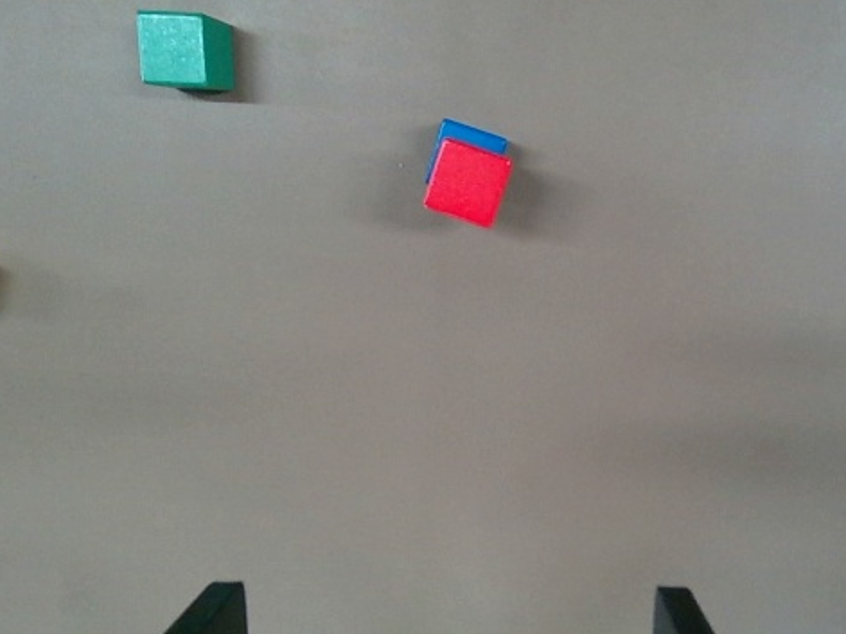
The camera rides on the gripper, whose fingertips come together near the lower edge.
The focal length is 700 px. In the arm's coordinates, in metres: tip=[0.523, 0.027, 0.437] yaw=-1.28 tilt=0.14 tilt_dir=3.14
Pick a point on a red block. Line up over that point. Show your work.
Red block: at (469, 176)
Going straight down, the gripper lands at: (507, 290)
Offset right in the image ~ -0.022 m
Offset up in the image ~ 0.094 m
Image right, in the arm's axes = (cos(yaw), sin(yaw)) = (cos(-1.28), sin(-1.28)) = (0.287, -0.958)
Image up, in the arm's axes = (-sin(yaw), cos(yaw)) = (0.958, 0.287)
Move = offset right * image right + offset up * image up = -0.022 * (0.287, -0.958) + 0.094 * (0.958, 0.287) = (0.084, 0.048) m
Target = tip + move = (0.523, 0.027) + (0.084, 0.048) = (0.607, 0.075) m
Length of the move = sqrt(0.084**2 + 0.048**2) = 0.097 m
Lined up before the move (within 0.02 m)? 0.097 >= 0.02, so no
